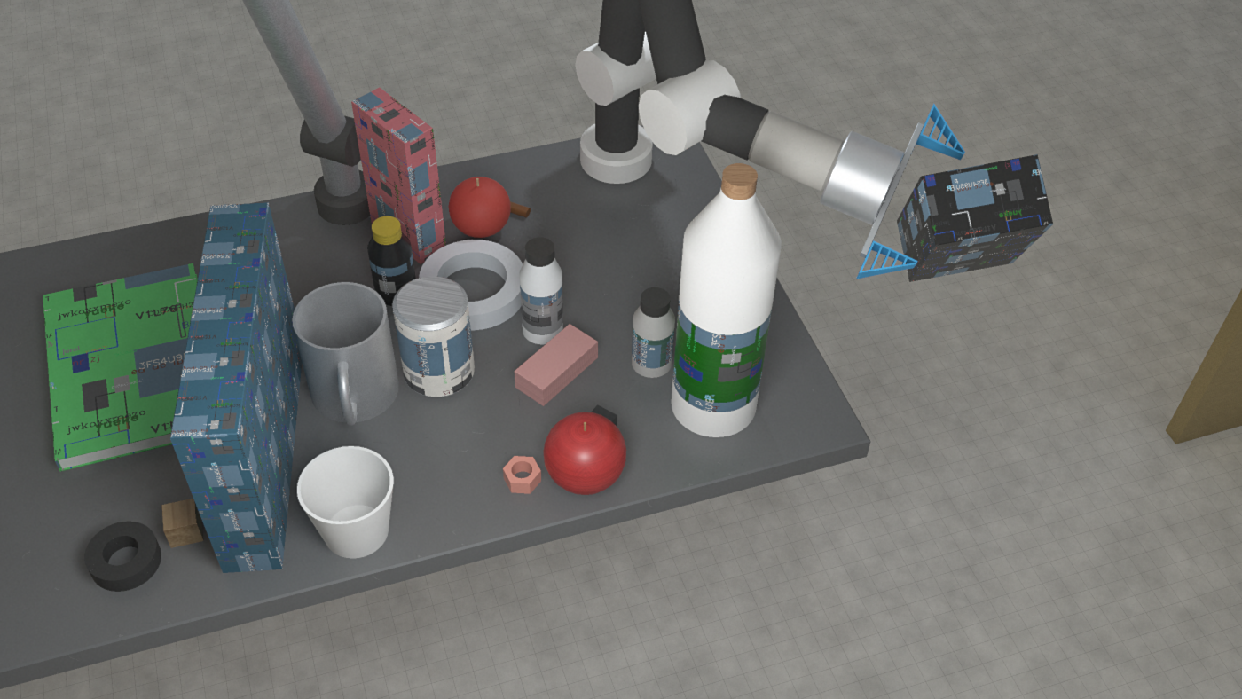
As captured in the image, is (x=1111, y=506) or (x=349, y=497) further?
(x=1111, y=506)

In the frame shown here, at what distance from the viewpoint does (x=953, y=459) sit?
216.7 cm

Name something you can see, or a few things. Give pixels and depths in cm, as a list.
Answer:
- bottle (725,308): 118.6 cm
- cup (348,498): 125.3 cm

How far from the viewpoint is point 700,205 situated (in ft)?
5.108

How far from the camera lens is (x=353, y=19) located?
2945mm

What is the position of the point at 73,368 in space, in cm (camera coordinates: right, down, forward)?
(-56.2, 2.0, 134.8)

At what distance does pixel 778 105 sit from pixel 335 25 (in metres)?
1.003

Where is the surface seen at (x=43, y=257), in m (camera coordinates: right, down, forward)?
(-0.649, -0.103, 1.478)

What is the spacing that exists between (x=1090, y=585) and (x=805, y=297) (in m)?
0.712

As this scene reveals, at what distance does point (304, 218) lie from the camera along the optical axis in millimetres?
1528

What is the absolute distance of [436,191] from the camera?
1.429 metres

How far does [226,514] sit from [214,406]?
0.116 metres

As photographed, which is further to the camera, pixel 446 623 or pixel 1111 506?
pixel 1111 506

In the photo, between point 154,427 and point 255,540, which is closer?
point 255,540

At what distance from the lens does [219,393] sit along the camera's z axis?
1.089 m

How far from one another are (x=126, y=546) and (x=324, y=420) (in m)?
0.222

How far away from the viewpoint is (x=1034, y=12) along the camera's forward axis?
3.015 metres

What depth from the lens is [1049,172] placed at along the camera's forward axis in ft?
8.686
